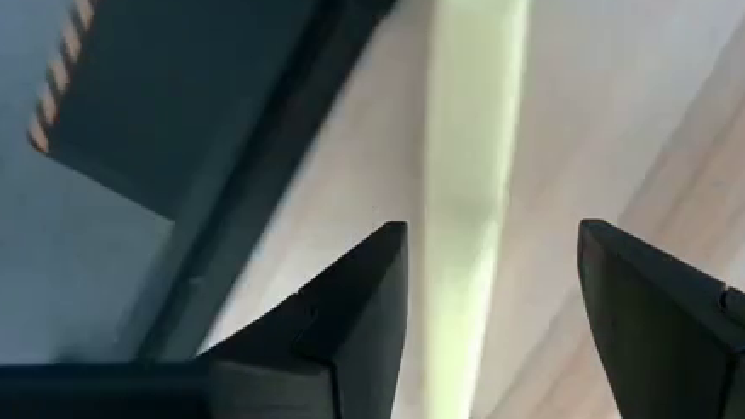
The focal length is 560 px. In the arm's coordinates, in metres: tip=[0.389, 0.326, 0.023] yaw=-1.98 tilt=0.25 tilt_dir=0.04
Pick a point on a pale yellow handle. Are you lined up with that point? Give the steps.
Pale yellow handle: at (468, 176)
Going straight down, the gripper lands at: (506, 225)
Gap right in the picture ~ -0.009 m
Gap up in the picture ~ 0.011 m
Picture right, in the arm's axes = (cos(yaw), sin(yaw)) = (cos(-1.98), sin(-1.98)) = (-0.398, -0.917)
Picture up, in the arm's axes = (-sin(yaw), cos(yaw)) = (0.917, -0.398)
Move = gap right * picture right + gap up * picture up = -0.009 * (-0.398, -0.917) + 0.011 * (0.917, -0.398) = (0.014, 0.004) m
Goal = tip + move = (0.389, 0.326) + (0.014, 0.004) = (0.403, 0.330) m
Length of the move = sqrt(0.014**2 + 0.004**2) = 0.015 m
Lined up (within 0.02 m)? 0.015 < 0.02, so yes
